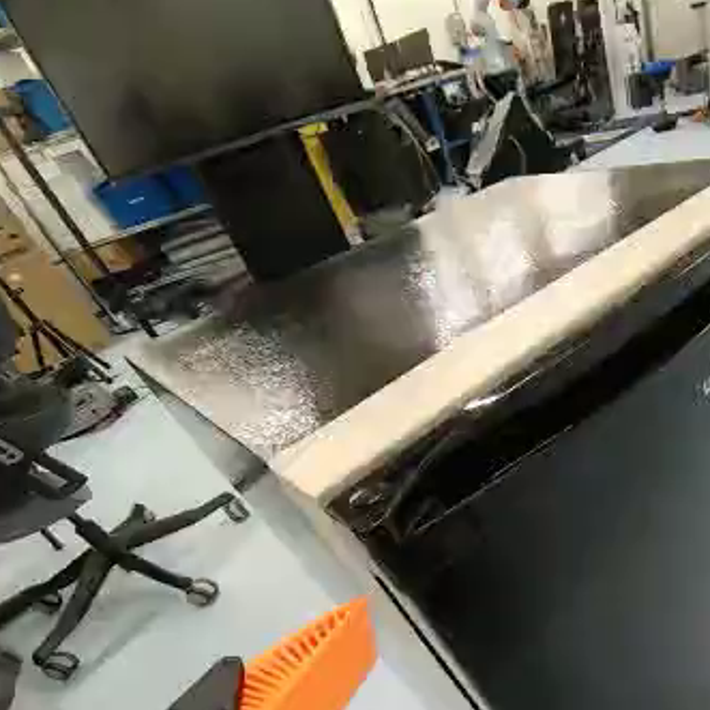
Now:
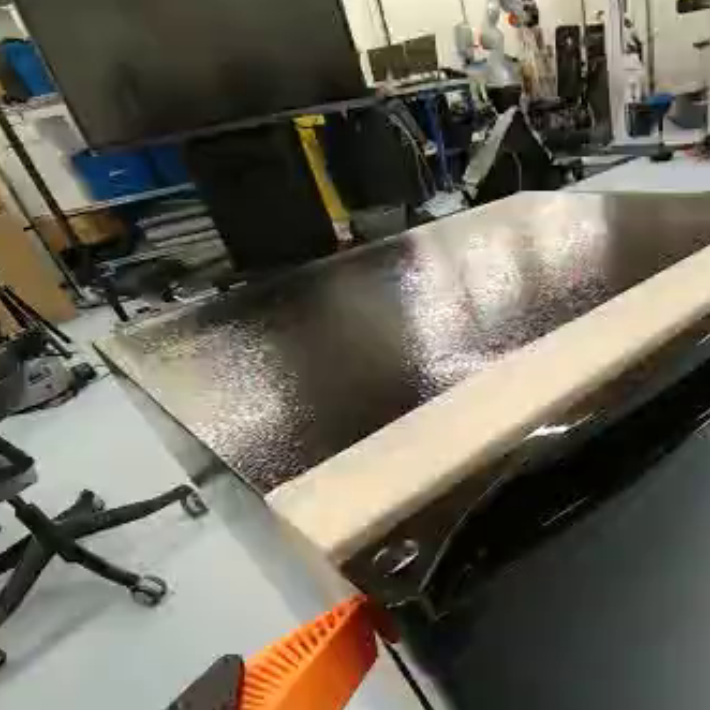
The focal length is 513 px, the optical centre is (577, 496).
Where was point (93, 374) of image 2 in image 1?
[134, 396]
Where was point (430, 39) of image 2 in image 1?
[423, 34]
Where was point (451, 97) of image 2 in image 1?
[449, 89]
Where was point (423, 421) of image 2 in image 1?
[401, 389]
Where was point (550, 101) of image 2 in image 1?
[548, 82]
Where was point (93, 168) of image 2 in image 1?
[113, 198]
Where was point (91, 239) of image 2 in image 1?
[119, 267]
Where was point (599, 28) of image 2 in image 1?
[592, 1]
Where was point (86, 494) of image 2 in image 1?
[138, 507]
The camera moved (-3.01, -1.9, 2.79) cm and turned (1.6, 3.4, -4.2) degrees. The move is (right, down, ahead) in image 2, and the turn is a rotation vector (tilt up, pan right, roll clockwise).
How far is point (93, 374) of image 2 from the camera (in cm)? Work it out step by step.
Same point in image 1: (134, 396)
Lens distortion: too large to triangulate
Depth by eye ≈ 263.3 cm
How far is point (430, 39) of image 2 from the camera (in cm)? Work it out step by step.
Same point in image 1: (423, 34)
Lens distortion: too large to triangulate
Depth by eye ≈ 484.1 cm
